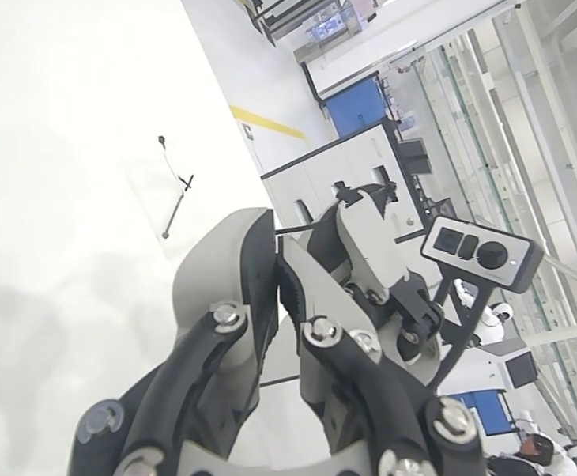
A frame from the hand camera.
**Question:** Give me the depth of the spot at pixel (287, 131). (Unit: mm) Number only.
**Answer:** 2862

**Question:** Give me the depth of the spot at pixel (116, 369). (Unit: mm) Number only.
**Answer:** 217

**Question:** Give me the depth of the spot at pixel (541, 219). (Unit: mm) Number only.
**Answer:** 4486

**Question:** Give me the depth of the spot at pixel (10, 182). (Unit: mm) Number only.
**Answer:** 200

**Question:** Give me the depth of the spot at pixel (480, 201). (Unit: mm) Number only.
**Answer:** 4661

**Question:** Give me the depth of the spot at pixel (122, 296). (Unit: mm) Number only.
**Answer:** 240

**Question:** Compute the depth of the spot at pixel (65, 424) in camera coordinates. (Unit: mm) Number only.
**Answer:** 180

